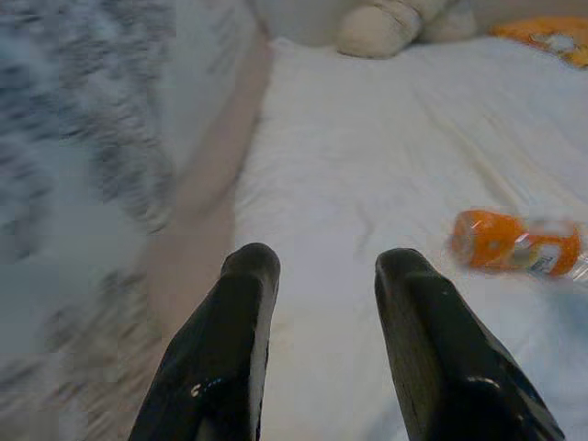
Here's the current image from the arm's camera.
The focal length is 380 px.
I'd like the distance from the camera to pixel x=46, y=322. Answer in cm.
It's about 17.8 cm away.

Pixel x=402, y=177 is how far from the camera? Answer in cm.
I'd say 52.0 cm.

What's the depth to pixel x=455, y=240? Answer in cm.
Somewhere near 38.3 cm.

